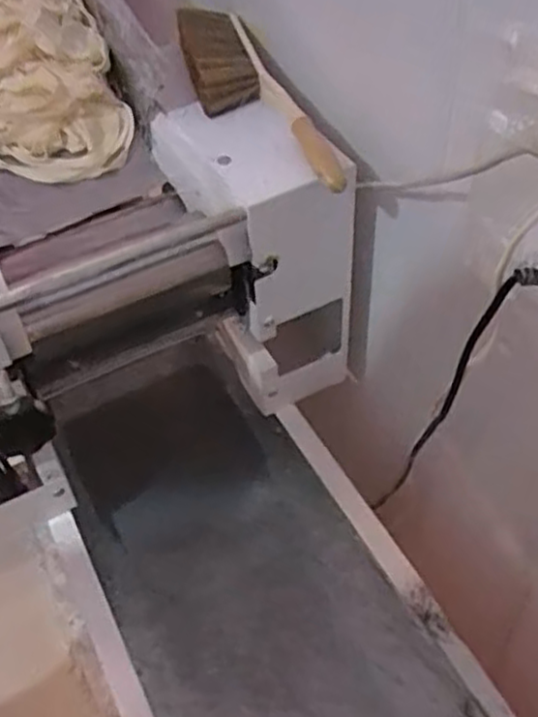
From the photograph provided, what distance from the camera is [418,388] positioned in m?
0.930

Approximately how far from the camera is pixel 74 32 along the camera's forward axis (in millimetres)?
879

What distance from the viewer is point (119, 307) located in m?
0.818

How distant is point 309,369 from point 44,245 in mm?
369

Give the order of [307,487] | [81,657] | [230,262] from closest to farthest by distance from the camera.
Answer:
[230,262] → [307,487] → [81,657]

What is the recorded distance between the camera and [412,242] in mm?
819

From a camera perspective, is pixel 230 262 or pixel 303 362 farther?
pixel 303 362

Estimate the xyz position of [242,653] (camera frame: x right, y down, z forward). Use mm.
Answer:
(-32, 343, 886)

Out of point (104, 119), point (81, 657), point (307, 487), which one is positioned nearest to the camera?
point (104, 119)

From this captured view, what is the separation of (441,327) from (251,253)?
231 mm

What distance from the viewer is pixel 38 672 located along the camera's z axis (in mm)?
1450

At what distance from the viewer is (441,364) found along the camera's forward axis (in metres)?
0.871

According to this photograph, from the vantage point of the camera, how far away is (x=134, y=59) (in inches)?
33.62

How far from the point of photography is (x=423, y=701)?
2.681 feet

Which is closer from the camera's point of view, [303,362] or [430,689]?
[430,689]

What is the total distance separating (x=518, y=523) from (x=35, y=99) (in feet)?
2.464

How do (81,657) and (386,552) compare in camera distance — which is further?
(81,657)

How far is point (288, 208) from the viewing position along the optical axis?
30.03 inches

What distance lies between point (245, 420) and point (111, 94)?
1.599ft

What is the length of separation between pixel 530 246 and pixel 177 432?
2.123 ft

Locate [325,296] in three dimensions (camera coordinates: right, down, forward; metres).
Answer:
(0.068, -0.075, 0.899)

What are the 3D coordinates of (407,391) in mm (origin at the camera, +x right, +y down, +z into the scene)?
(174, 41, 949)

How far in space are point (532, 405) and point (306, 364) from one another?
284 mm
